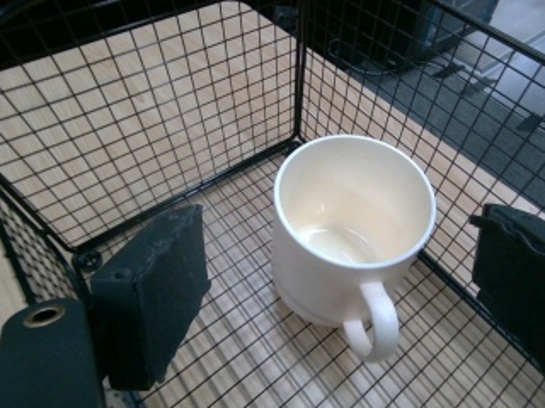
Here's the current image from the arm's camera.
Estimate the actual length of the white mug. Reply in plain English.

Physically, the white mug is about 4.3 inches in length.

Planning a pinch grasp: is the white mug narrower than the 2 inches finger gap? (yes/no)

No.

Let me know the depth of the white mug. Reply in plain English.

The white mug is at a depth of 9.3 inches.

